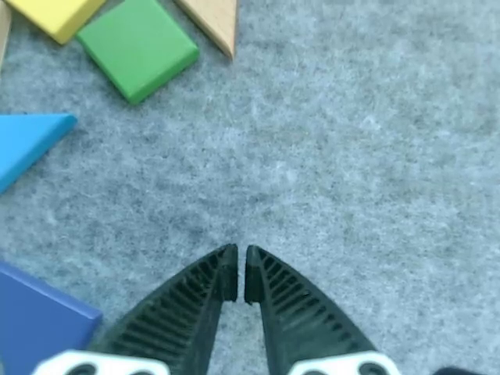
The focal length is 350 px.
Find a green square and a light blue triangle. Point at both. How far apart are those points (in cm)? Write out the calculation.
Green square: pixel (136, 42), depth ≈ 13.9 cm
Light blue triangle: pixel (28, 136), depth ≈ 12.9 cm
Difference across the image ≈ 5.3 cm
Depth difference = 13.9 − 12.9 = 1.0 cm
Distance = √(difference across the image² + depth difference²) = √(5.3² + 1.0²) = 5.4 cm
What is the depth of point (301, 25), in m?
0.15
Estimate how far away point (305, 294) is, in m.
0.10
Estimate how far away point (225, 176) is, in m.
0.14
